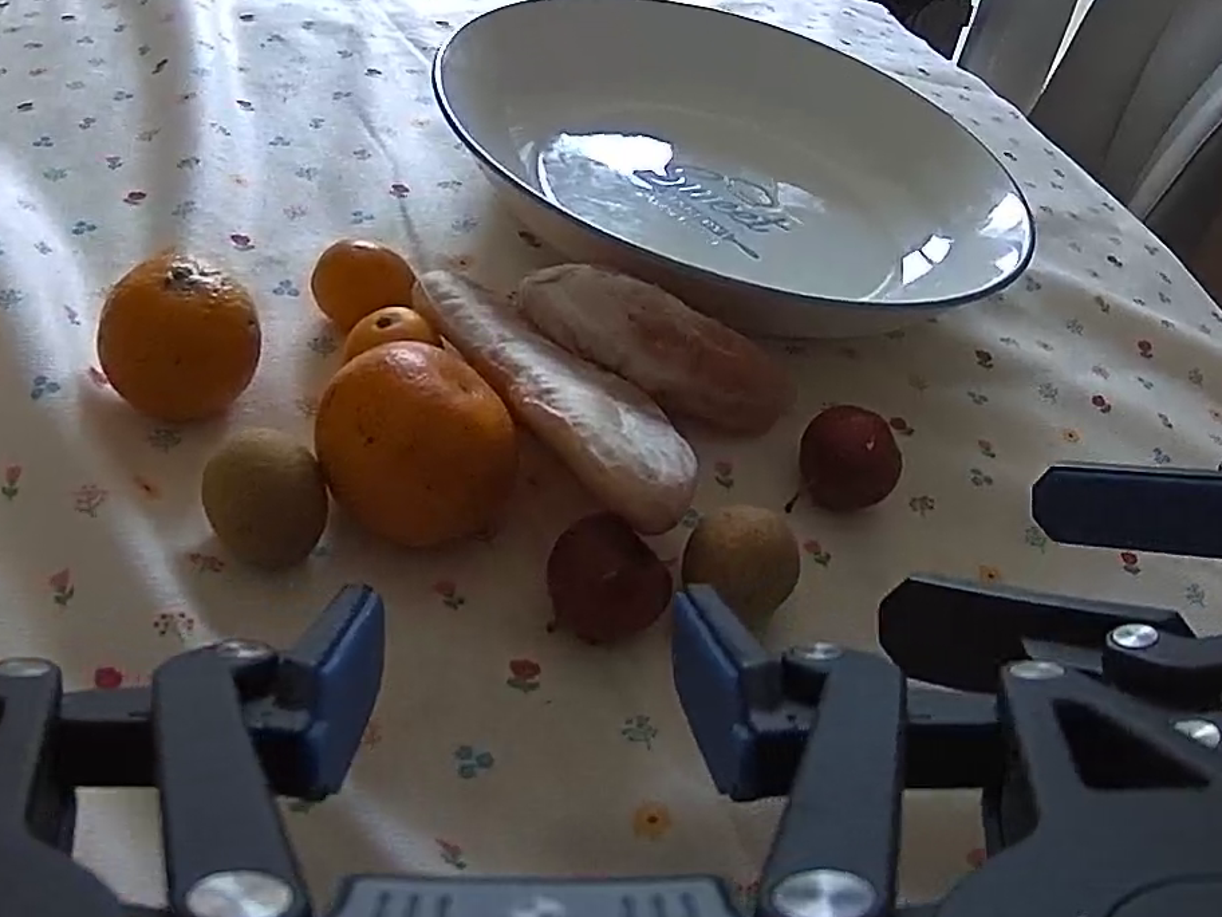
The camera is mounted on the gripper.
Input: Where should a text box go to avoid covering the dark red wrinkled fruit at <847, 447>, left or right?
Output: left
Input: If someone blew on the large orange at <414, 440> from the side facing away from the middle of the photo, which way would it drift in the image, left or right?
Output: right
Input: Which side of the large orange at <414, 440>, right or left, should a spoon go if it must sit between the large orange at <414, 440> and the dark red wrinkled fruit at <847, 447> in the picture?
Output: right
